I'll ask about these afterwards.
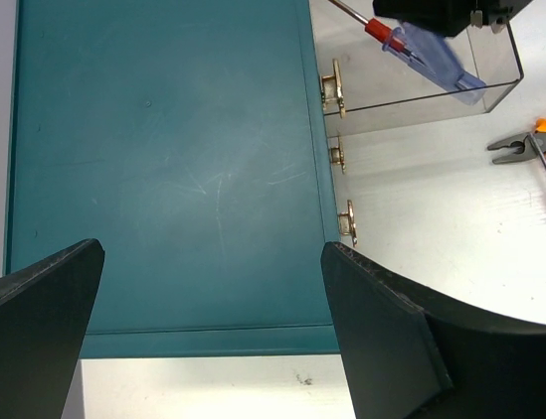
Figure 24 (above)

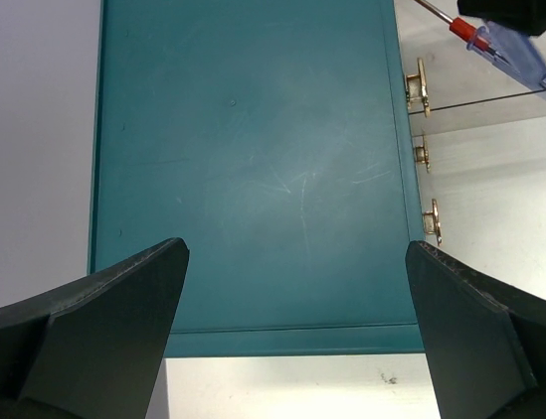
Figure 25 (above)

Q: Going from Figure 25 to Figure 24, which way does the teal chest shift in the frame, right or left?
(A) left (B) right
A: (A)
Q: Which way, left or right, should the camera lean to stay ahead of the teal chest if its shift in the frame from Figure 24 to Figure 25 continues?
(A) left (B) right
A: (B)
